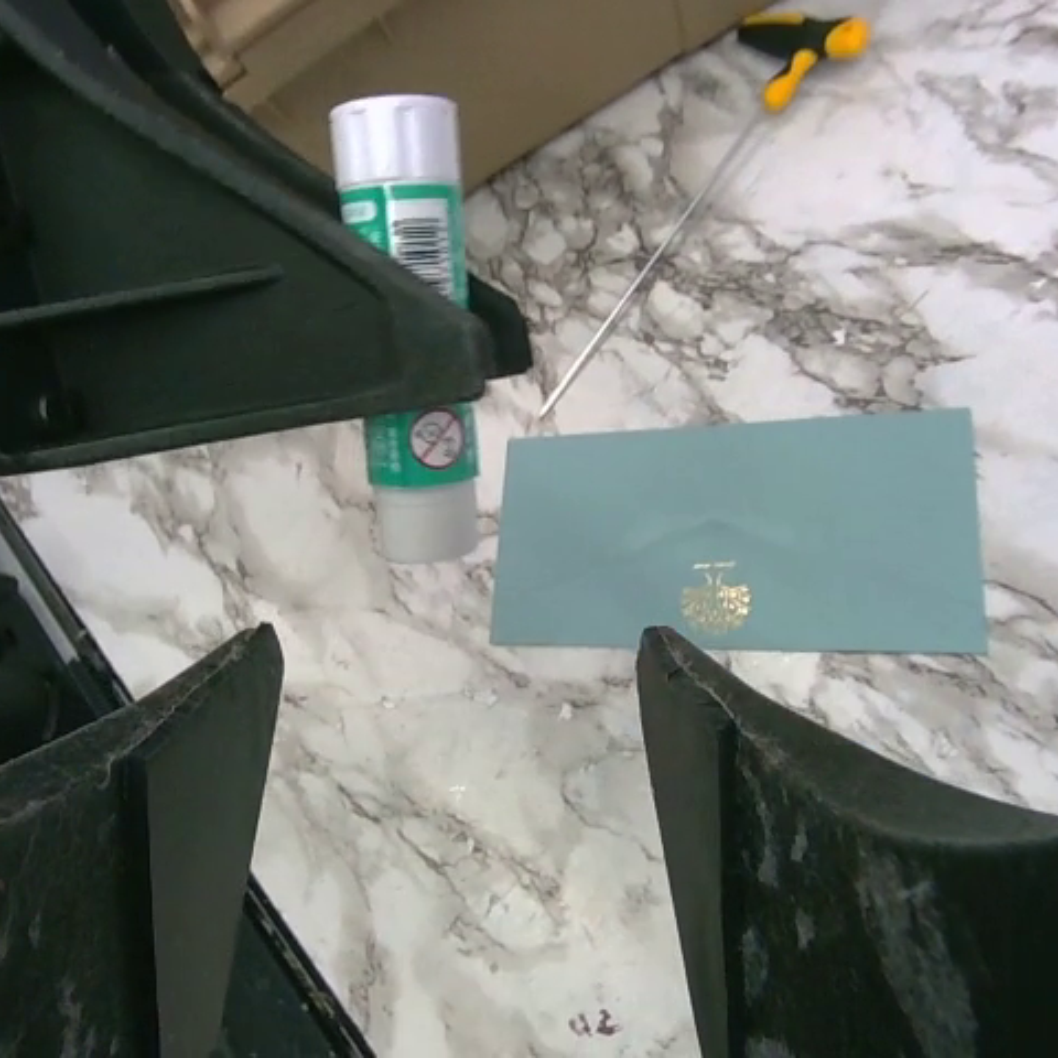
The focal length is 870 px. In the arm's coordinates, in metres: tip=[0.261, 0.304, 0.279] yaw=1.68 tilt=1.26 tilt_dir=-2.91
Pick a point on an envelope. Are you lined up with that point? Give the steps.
Envelope: pixel (814, 534)
Spot straight below the gripper: (693, 778)
Offset right in the image ~ 0.065 m
Offset up in the image ~ 0.104 m
Image right, in the arm's axes = (cos(yaw), sin(yaw)) = (cos(1.68), sin(1.68)) = (-0.109, 0.994)
Image up, in the arm's axes = (-sin(yaw), cos(yaw)) = (-0.994, -0.109)
Move = offset right * image right + offset up * image up = 0.065 * (-0.109, 0.994) + 0.104 * (-0.994, -0.109) = (-0.110, 0.053) m
Target = tip + move = (0.261, 0.304) + (-0.110, 0.053) = (0.151, 0.357) m
Distance to move = sqrt((-0.110)**2 + 0.053**2) = 0.122 m
Lined up (within 0.02 m)? 0.122 >= 0.02, so no
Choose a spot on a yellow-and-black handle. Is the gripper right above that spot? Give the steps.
Yellow-and-black handle: pixel (794, 38)
Spot straight below the gripper: (693, 778)
Offset right in the image ~ 0.093 m
Offset up in the image ~ 0.372 m
Image right, in the arm's axes = (cos(yaw), sin(yaw)) = (cos(1.68), sin(1.68)) = (-0.109, 0.994)
Image up, in the arm's axes = (-sin(yaw), cos(yaw)) = (-0.994, -0.109)
Move = offset right * image right + offset up * image up = 0.093 * (-0.109, 0.994) + 0.372 * (-0.994, -0.109) = (-0.380, 0.052) m
Target = tip + move = (0.261, 0.304) + (-0.380, 0.052) = (-0.119, 0.356) m
Distance to move = sqrt((-0.380)**2 + 0.052**2) = 0.384 m
Lined up (within 0.02 m)? 0.384 >= 0.02, so no
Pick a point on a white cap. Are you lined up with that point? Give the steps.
White cap: pixel (386, 137)
Spot straight below the gripper: (693, 778)
Offset right in the image ~ 0.008 m, ignoring height (the point only appears left of the landing spot because of the viewpoint)
Offset up in the image ~ 0.066 m
Image right, in the arm's axes = (cos(yaw), sin(yaw)) = (cos(1.68), sin(1.68)) = (-0.109, 0.994)
Image up, in the arm's axes = (-sin(yaw), cos(yaw)) = (-0.994, -0.109)
Move = offset right * image right + offset up * image up = 0.008 * (-0.109, 0.994) + 0.066 * (-0.994, -0.109) = (-0.066, 0.001) m
Target = tip + move = (0.261, 0.304) + (-0.066, 0.001) = (0.195, 0.305) m
Distance to move = sqrt((-0.066)**2 + 0.001**2) = 0.066 m
Lined up (within 0.02 m)? 0.066 >= 0.02, so no
